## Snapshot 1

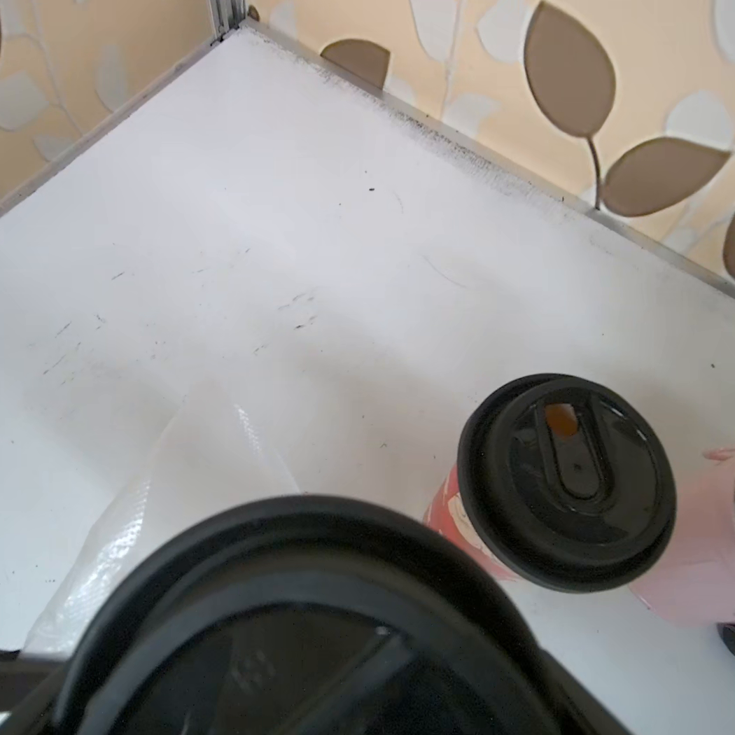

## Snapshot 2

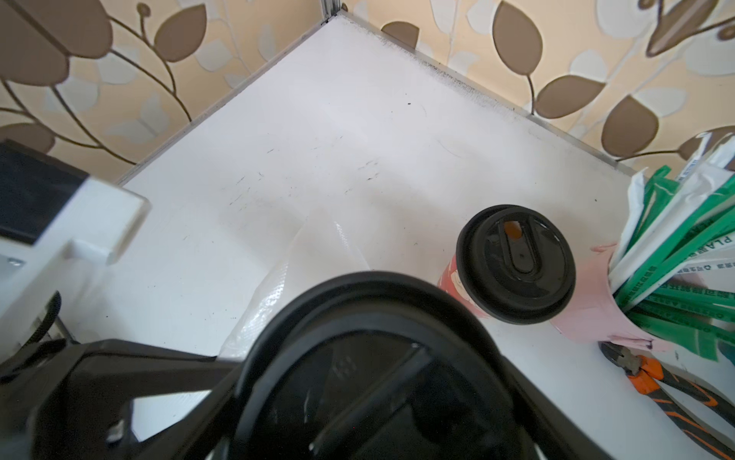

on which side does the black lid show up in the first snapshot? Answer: right
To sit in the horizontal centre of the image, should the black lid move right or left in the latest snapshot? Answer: left
